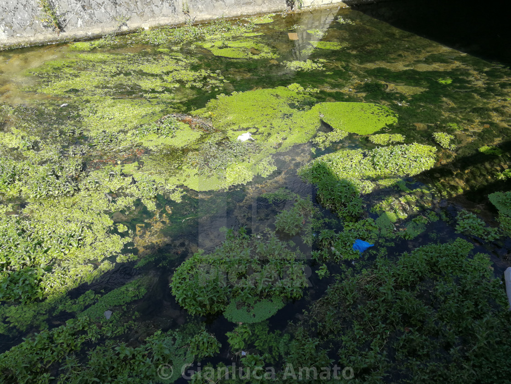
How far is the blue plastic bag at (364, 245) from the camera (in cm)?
324.8
